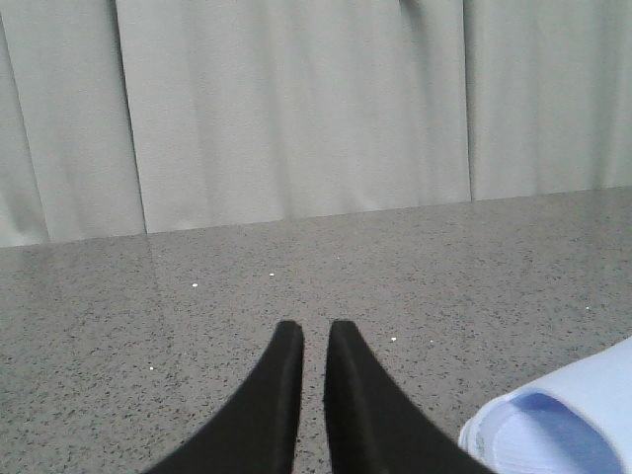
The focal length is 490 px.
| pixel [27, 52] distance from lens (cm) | 53.4 |
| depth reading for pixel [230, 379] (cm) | 30.8 |
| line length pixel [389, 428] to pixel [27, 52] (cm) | 60.3 |
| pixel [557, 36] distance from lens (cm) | 63.7 |
